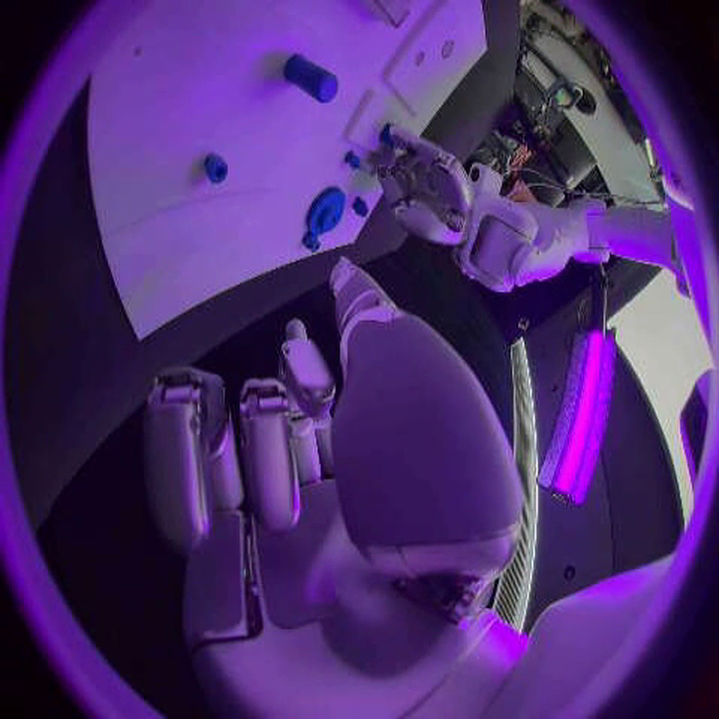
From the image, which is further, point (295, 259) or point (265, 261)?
point (295, 259)

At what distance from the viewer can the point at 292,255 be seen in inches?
10.80

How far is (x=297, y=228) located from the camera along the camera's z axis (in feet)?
0.77

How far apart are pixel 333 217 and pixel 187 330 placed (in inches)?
8.66

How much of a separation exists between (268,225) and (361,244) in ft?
1.04

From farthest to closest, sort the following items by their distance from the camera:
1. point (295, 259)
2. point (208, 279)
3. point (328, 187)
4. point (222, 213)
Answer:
point (295, 259) → point (328, 187) → point (208, 279) → point (222, 213)

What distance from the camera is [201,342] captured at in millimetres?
236

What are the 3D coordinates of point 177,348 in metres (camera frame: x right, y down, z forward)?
(-0.222, -0.012, 0.197)

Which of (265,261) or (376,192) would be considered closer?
(265,261)

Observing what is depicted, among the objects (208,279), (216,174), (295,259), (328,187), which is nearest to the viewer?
(216,174)

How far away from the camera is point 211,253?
0.503 feet

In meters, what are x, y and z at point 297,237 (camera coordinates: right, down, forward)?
(-0.076, -0.134, 0.249)

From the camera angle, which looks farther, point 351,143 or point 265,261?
point 265,261

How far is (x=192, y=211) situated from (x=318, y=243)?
7.28 inches

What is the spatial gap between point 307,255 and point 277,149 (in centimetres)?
18.6

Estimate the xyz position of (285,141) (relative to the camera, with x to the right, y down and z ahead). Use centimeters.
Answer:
(-5.6, -14.3, 12.2)

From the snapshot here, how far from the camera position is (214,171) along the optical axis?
8.4 centimetres

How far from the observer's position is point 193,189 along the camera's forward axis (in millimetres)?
92

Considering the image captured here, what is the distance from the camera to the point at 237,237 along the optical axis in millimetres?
166

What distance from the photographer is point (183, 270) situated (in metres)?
0.14

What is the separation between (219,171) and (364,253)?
0.48 m

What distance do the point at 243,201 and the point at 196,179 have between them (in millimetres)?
54

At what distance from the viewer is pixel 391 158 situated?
0.673 feet
